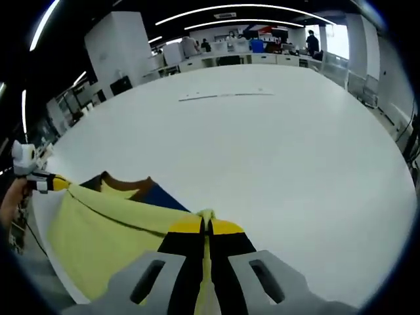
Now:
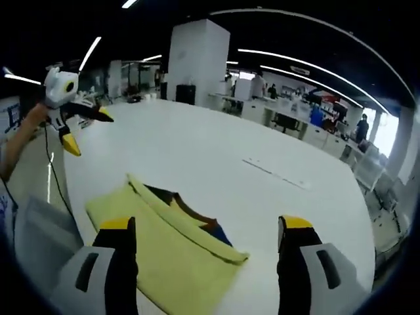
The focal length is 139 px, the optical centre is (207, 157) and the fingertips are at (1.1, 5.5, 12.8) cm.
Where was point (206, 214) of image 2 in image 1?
[137, 178]
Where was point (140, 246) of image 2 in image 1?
[81, 255]
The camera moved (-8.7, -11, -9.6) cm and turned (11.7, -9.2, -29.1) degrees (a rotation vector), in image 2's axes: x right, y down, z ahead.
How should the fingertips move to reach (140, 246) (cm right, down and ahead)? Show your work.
Match in image 1: (81, 255)
Lens distortion: too large to triangulate
Depth ≈ 20.5 cm
Right of the camera ≈ -13.0 cm
Down from the camera ≈ 17.0 cm
Offset = (right, down, depth) − fingertips = (-13.0, 17.0, 20.5) − (1.1, 5.5, 12.8) = (-14.1, 11.5, 7.7) cm
Between the fingers? no
